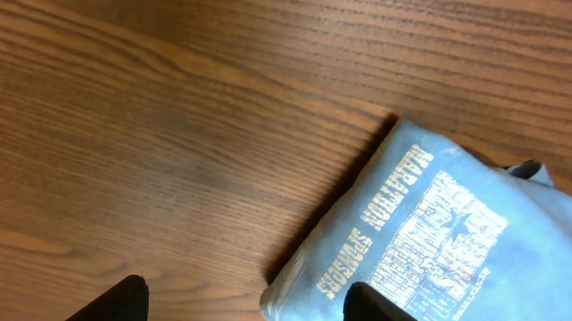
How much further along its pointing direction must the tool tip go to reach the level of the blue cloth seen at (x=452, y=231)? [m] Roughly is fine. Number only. 0.08
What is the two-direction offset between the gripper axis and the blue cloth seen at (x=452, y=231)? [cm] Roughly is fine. right 11, then down 4
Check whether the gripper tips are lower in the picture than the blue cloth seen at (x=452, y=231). yes
